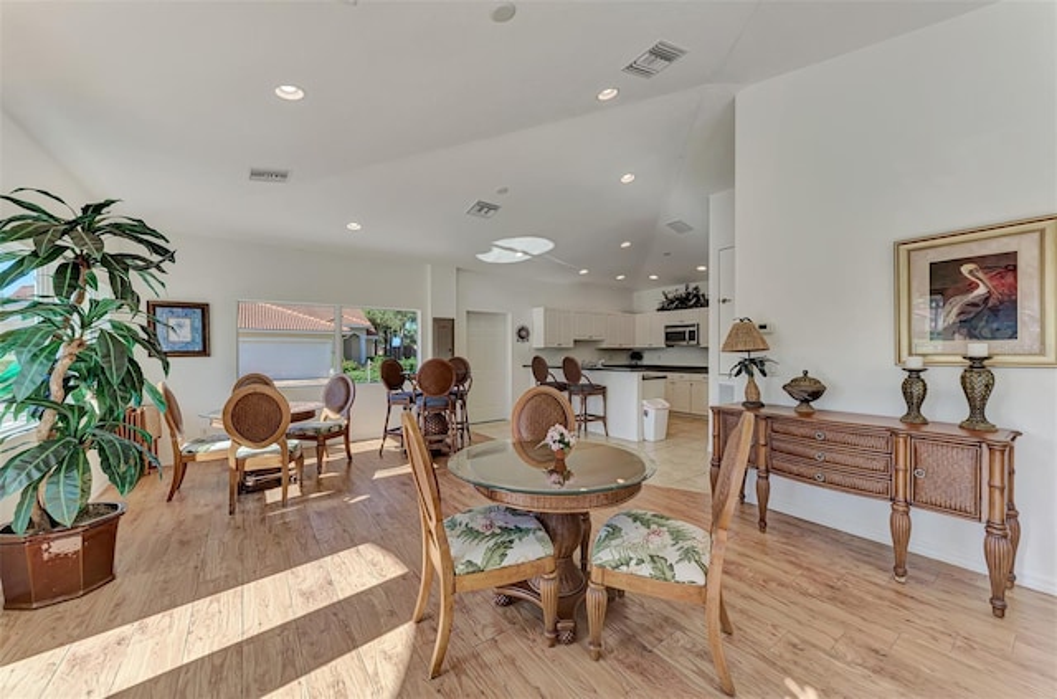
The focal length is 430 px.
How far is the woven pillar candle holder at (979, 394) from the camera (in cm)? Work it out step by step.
Edges: (977, 357), (977, 431)
True size ~ 39.4 cm
Apparent size = 431 - 357 = 74 px
Distance from the camera = focal length * true size / apparent size = 430 * 39.4 / 74 = 228.9 cm
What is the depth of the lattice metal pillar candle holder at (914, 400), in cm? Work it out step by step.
Edges: (914, 368), (913, 425)
True size ~ 33.1 cm
Apparent size = sqrt((914 - 913)**2 + (425 - 368)**2) = 57 px
Distance from the camera = focal length * true size / apparent size = 430 * 33.1 / 57 = 249.7 cm
